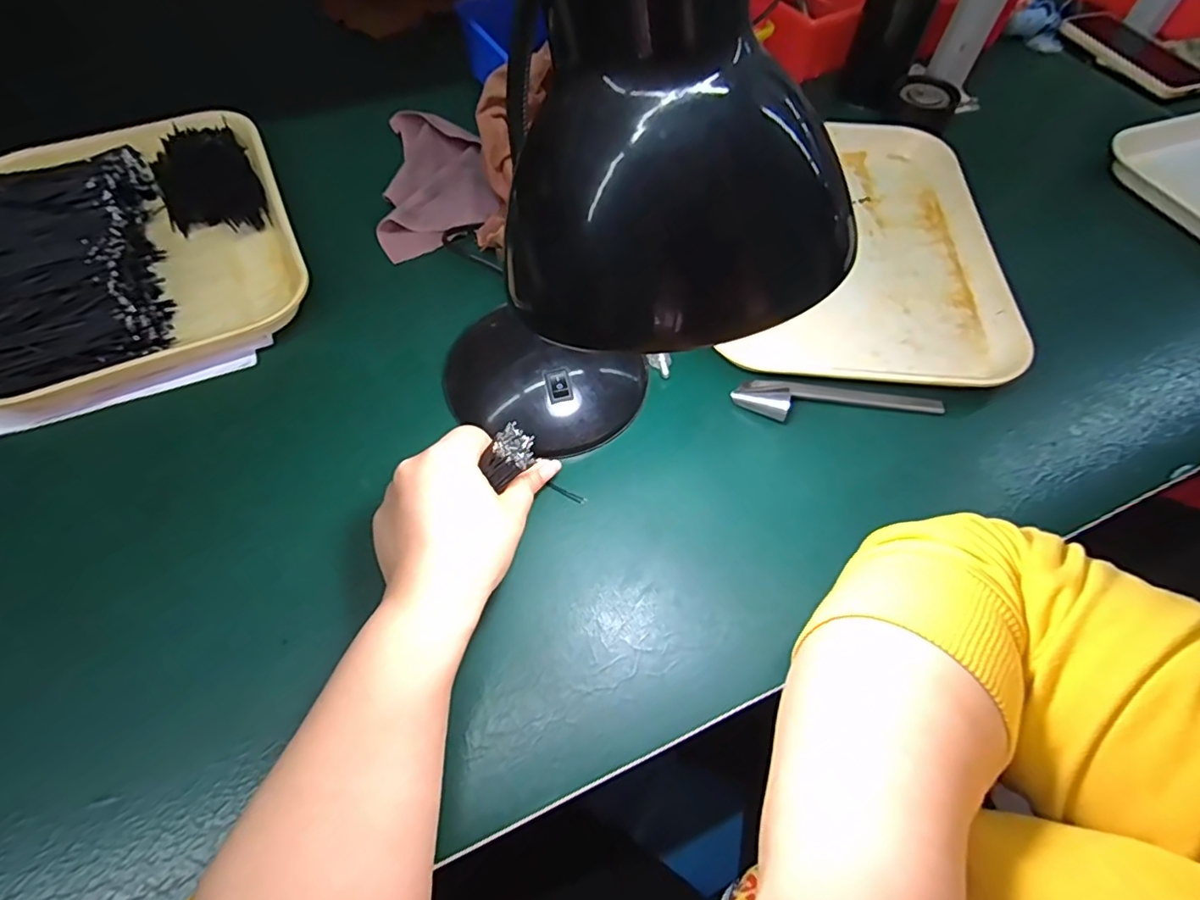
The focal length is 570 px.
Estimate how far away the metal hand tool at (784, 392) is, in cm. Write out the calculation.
Edge pixels: (731, 400), (941, 401)
Actual size across the view ≈ 13.9 cm
Size in the image = √((941 - 731)² + (401 - 400)²) = 210 px
Depth = focal length × actual size / size in the image = 570 × 13.9 / 210 = 37.7 cm
